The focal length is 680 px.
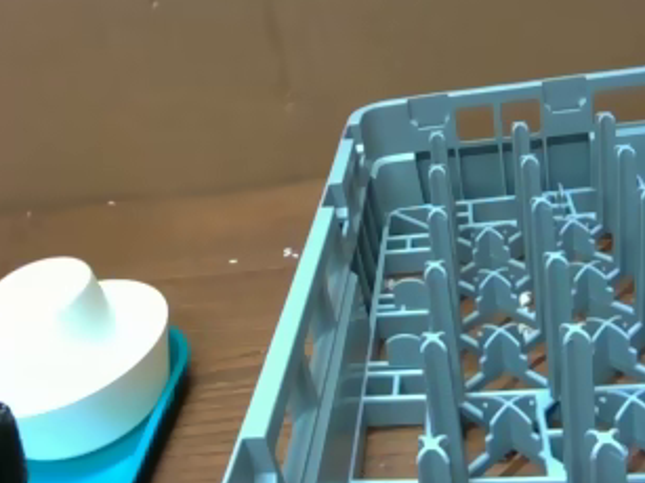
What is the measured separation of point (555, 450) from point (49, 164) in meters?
0.585

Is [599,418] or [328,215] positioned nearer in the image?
[599,418]

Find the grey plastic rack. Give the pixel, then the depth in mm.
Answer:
(625, 345), 354 mm

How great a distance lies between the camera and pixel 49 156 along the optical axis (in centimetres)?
70.3

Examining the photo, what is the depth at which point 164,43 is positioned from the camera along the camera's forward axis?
0.617 metres

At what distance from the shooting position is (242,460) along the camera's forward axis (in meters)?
0.217

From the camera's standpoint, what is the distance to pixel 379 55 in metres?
0.589

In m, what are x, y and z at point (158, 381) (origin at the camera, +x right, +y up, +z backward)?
(-0.091, -0.077, -0.388)

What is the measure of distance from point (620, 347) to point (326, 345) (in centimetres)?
16.0

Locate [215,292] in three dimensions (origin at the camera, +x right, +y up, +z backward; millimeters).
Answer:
(-78, -37, -511)

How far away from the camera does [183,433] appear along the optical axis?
385mm

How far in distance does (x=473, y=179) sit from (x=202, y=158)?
0.285 metres

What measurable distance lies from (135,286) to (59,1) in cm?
33.7

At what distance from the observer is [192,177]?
2.243 ft

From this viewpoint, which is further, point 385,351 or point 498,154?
point 498,154

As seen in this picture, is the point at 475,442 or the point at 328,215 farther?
the point at 328,215

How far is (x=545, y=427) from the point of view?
304 millimetres

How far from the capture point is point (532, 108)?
50.7 centimetres
